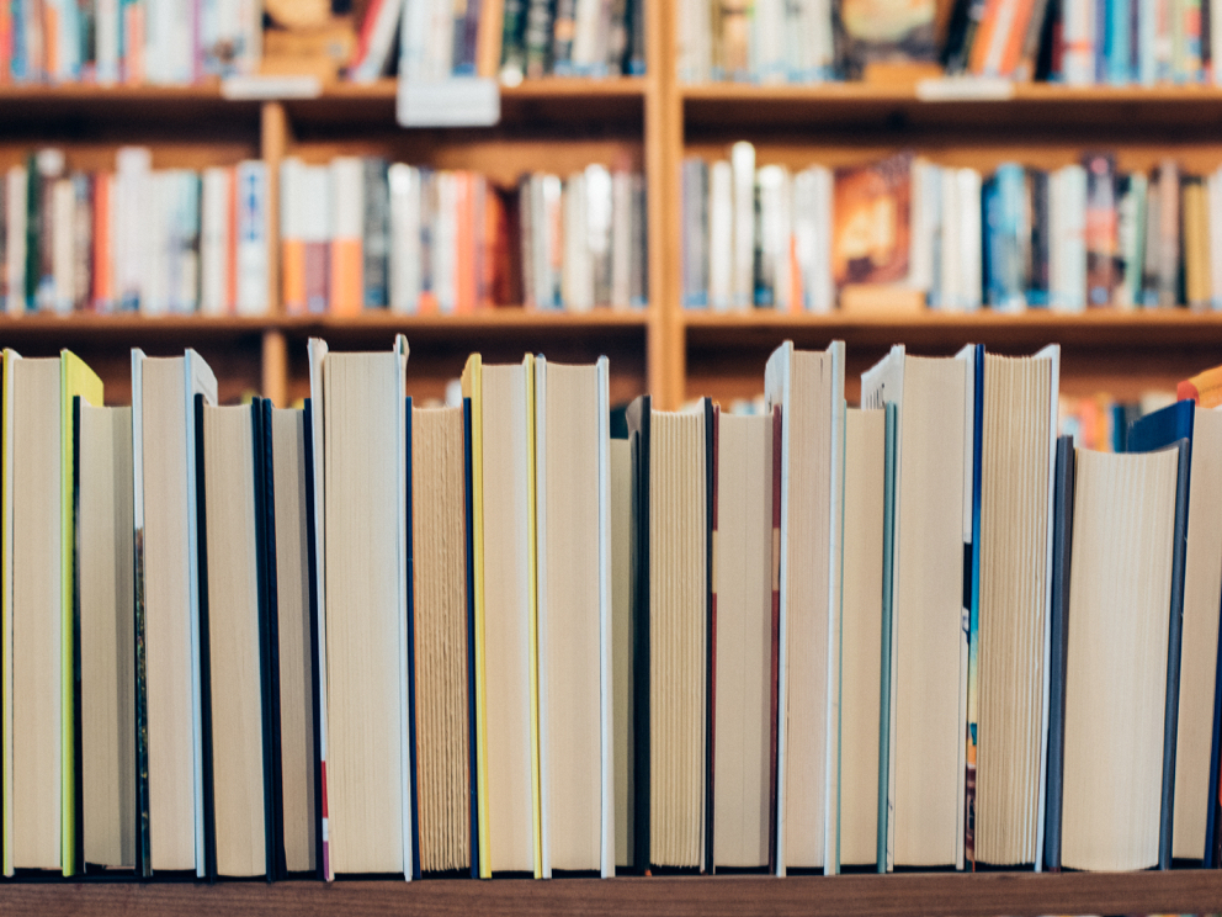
Of the yellow book @ (534, 598) and the orange book @ (347, 236), the more distant from the viewpoint is the orange book.
The true length of the black book cover @ (206, 632), not its pixel size, is 8.5 inches.
Taking its longest dimension, the yellow book @ (534, 598) measures about 9.3 inches.
In real life, the orange book @ (347, 236) is about 8.0 inches long.
